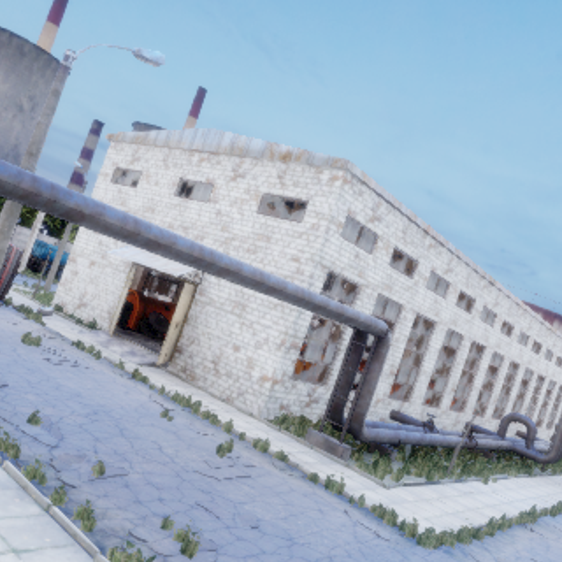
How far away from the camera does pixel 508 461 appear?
3601 centimetres

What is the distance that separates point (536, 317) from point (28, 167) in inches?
1669

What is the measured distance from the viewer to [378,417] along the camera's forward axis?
3058 centimetres

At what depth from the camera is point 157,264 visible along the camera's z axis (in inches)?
1109

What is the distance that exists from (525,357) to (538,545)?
32470 mm

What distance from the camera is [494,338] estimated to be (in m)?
40.7

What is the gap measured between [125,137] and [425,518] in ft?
90.8

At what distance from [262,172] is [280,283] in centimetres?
1243

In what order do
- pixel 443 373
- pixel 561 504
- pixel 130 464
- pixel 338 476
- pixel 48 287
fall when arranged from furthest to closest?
pixel 48 287
pixel 443 373
pixel 561 504
pixel 338 476
pixel 130 464

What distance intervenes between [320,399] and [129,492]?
15.5m

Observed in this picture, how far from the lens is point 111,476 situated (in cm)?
1180

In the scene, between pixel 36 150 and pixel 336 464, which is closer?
pixel 36 150

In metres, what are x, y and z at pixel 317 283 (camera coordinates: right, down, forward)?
(1.64, 0.14, 24.11)

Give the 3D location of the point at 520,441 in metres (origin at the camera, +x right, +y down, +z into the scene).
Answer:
(17.91, 11.97, 40.10)

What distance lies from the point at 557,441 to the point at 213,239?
24.6 meters

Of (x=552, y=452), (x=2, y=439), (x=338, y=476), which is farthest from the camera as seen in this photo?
(x=552, y=452)

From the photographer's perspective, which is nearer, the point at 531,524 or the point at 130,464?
the point at 130,464

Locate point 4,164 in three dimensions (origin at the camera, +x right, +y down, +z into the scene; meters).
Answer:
(-4.71, -1.99, 10.17)

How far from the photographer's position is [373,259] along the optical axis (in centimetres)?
2680

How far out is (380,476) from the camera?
63.8 feet

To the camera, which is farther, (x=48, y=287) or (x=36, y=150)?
(x=48, y=287)

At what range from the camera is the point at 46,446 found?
41.5ft

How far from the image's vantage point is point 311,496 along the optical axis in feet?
49.7
